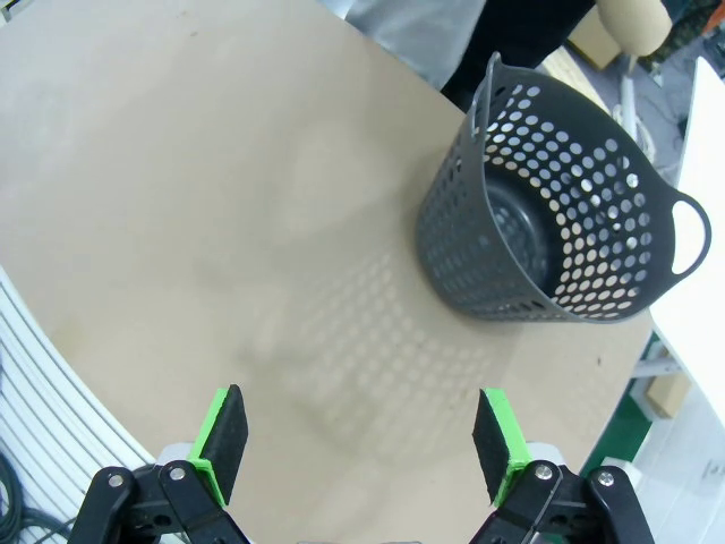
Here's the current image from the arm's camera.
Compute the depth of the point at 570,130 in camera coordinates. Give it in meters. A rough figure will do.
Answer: About 0.38m.
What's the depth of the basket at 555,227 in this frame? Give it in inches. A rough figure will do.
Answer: It's 19in away.
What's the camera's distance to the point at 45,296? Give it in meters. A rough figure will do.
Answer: I'd estimate 0.37m.
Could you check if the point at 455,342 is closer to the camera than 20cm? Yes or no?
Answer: No
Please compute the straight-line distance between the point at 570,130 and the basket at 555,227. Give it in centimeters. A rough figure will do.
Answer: roughly 14cm
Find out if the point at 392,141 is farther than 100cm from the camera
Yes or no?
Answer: No
